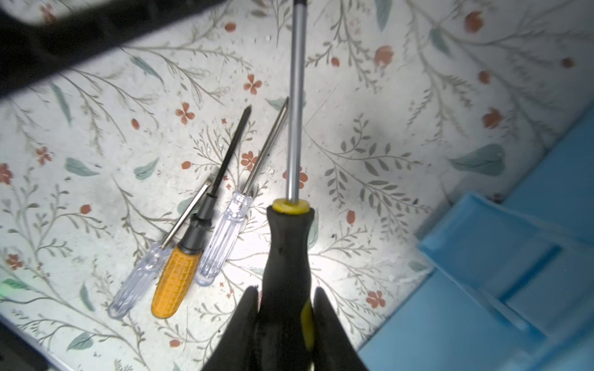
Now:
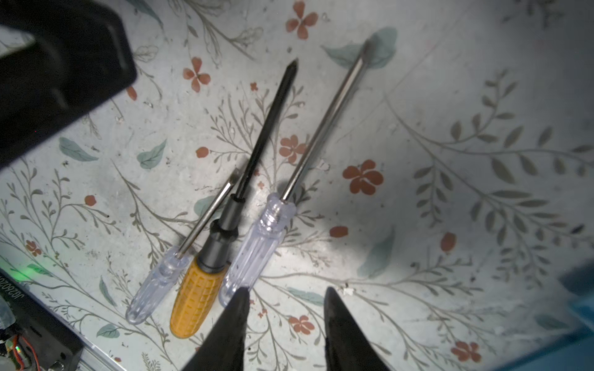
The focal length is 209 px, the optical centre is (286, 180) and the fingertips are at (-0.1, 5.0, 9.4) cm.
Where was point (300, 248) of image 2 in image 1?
[258, 232]
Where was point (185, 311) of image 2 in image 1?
[166, 290]
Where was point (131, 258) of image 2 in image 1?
[116, 258]
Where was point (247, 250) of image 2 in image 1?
[218, 234]
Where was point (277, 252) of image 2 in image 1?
[241, 237]
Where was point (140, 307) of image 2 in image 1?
[123, 300]
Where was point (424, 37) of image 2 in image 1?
[320, 95]
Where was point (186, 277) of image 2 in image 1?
[169, 260]
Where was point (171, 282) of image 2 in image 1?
[154, 272]
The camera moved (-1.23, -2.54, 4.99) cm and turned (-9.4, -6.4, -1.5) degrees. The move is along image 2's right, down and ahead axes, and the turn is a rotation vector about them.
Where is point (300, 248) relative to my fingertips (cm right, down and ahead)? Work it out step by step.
In image 1: (258, 232)
Lens distortion: small
Corrected for the turn = (258, 232) rotated by (9.4, 6.4, 1.5) degrees = (281, 196)
Shift in y = 196 - 248 = -52 px
Pixels from centre = 196 - 180 = 16 px
Depth = (focal length * move down - pixels from centre * move ahead) / shift = (209 * (-2.54) - 16 * 4.99) / (-52) = (-530.86 - 79.84) / (-52) = -610.7 / (-52) = 11.7 cm
Right of the camera ≈ 0.8 cm
Down from the camera ≈ 3.6 cm
From the fingertips = (right, down, depth) - fingertips = (0.8, 3.6, 11.7) - (-0.1, 5.0, 9.4) = (0.9, -1.4, 2.3) cm
Between the fingers? no
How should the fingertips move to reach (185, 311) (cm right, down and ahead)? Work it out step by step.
In image 1: (166, 290)
Lens distortion: small
Corrected for the turn = (166, 290) rotated by (9.4, 6.4, 1.5) degrees = (200, 242)
Shift in y = 242 - 311 = -69 px
Pixels from centre = 242 - 180 = 62 px
Depth = (focal length * move down - pixels from centre * move ahead) / shift = (209 * (-2.54) - 62 * 4.99) / (-69) = (-530.86 - 309.38) / (-69) = -840.24 / (-69) = 12.2 cm
Right of the camera ≈ -5.9 cm
Down from the camera ≈ 7.2 cm
From the fingertips = (right, down, depth) - fingertips = (-5.9, 7.2, 12.2) - (-0.1, 5.0, 9.4) = (-5.8, 2.2, 2.8) cm
Between the fingers? no
